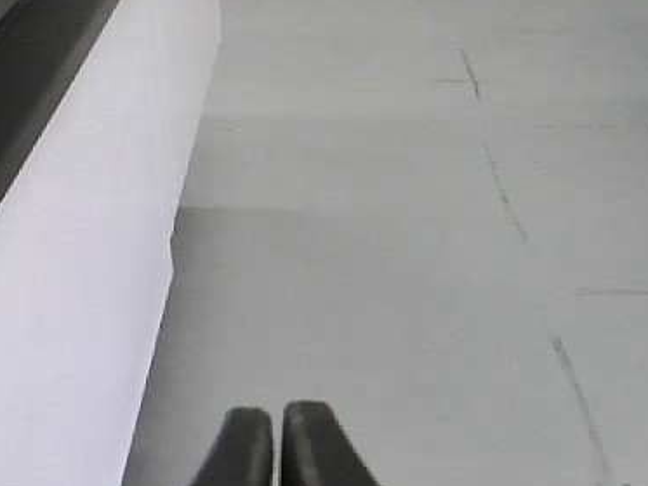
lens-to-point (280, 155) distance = 210 centimetres
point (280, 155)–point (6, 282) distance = 162 centimetres
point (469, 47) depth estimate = 270 centimetres
